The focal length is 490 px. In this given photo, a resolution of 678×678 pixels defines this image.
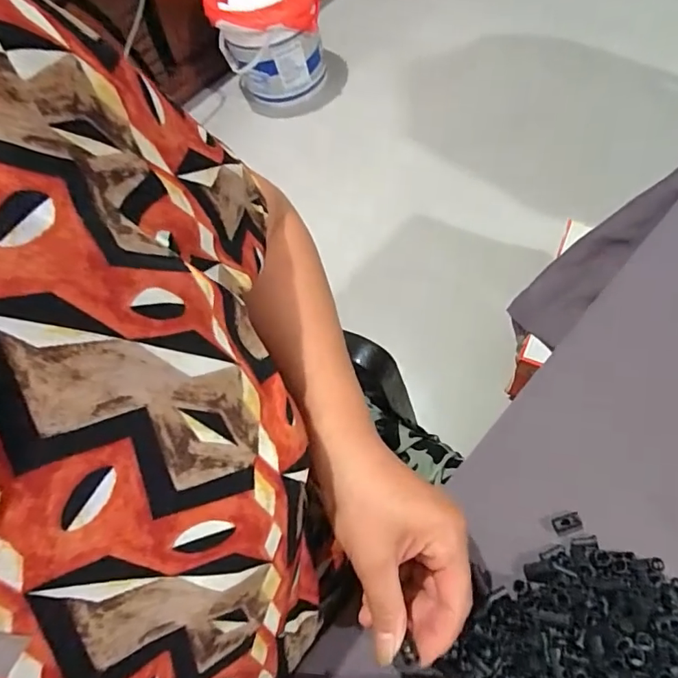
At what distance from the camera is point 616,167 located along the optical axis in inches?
55.47

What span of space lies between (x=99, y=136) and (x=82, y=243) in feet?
0.18

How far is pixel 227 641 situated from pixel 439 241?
0.91 metres

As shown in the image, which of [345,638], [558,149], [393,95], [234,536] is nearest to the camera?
[234,536]

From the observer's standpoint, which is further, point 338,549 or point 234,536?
point 338,549

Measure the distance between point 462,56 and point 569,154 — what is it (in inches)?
17.79

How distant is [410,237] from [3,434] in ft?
3.15

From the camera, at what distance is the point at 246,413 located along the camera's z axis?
0.775ft

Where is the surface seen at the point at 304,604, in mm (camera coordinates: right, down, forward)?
(-20, 170, 318)

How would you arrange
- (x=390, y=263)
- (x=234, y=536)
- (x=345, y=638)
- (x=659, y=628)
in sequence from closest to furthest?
(x=234, y=536) < (x=659, y=628) < (x=345, y=638) < (x=390, y=263)

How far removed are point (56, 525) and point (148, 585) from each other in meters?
0.05

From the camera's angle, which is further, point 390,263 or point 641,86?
point 641,86

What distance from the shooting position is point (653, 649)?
0.27m

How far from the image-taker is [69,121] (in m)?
0.20

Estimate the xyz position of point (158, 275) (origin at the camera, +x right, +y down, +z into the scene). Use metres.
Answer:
(-0.072, -0.026, 0.209)

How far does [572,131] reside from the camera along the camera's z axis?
1.46m

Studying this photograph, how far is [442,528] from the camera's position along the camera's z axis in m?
0.27

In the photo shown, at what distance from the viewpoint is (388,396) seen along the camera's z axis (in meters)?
0.53

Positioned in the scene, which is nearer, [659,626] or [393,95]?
[659,626]

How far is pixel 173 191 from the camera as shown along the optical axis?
0.783 ft

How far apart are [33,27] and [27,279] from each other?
93 mm

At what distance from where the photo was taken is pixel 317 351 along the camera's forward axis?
0.33m

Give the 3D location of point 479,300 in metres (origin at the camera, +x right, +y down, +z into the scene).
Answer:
(0.268, -0.073, 0.907)
